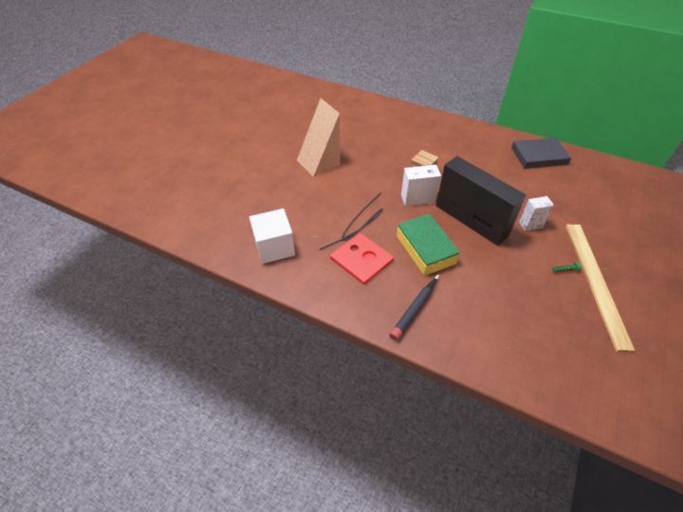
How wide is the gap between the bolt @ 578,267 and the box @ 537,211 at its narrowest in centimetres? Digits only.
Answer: 9.5
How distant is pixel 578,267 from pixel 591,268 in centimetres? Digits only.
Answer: 2.8
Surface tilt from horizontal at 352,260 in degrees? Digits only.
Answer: 0
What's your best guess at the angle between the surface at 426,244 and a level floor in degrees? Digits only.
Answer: 0
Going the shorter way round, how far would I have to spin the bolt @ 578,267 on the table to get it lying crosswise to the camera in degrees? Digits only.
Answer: 7
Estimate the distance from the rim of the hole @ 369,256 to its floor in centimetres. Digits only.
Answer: 0.7
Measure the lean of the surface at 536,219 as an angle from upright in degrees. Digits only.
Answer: 0
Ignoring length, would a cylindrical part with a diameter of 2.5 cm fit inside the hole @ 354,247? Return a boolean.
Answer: false
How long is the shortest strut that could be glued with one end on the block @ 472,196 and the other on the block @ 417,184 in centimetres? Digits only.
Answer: 0.7
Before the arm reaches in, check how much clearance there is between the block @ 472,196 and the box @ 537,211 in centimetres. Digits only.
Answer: 3.4
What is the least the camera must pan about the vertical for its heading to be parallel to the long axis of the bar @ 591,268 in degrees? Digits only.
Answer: 2
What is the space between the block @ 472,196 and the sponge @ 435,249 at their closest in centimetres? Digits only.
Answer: 5.4
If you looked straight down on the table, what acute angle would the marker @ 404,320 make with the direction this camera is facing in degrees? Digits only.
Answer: 36
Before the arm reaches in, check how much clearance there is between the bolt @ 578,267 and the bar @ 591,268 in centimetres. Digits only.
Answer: 1.0
